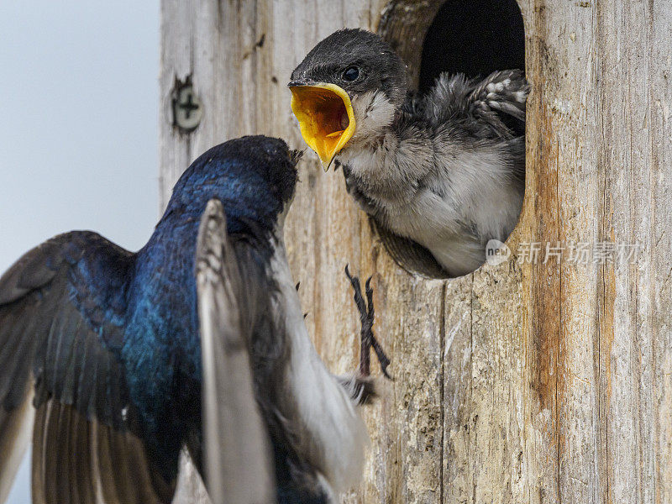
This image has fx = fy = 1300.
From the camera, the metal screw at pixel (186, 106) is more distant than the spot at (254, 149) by 55 mm.
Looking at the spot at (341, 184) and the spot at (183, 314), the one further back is the spot at (341, 184).
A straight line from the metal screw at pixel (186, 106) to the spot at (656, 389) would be 135 mm long.
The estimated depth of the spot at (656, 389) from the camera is 243 mm.
